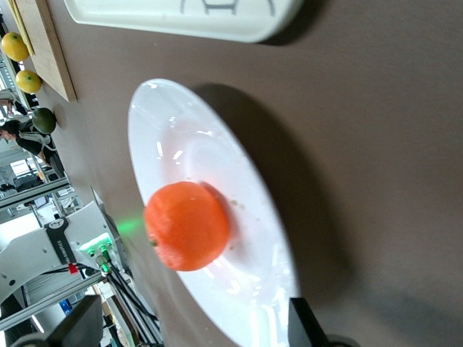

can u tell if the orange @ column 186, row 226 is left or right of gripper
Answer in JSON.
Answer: {"answer": "left"}
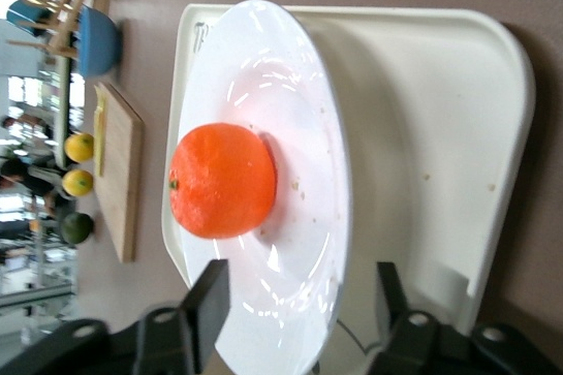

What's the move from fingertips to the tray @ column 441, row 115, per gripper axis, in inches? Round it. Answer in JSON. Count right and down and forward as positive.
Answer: {"right_in": 2, "down_in": -3, "forward_in": 0}
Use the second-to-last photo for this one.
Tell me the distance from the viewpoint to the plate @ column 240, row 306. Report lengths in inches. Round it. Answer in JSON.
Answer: {"answer_in": 10}
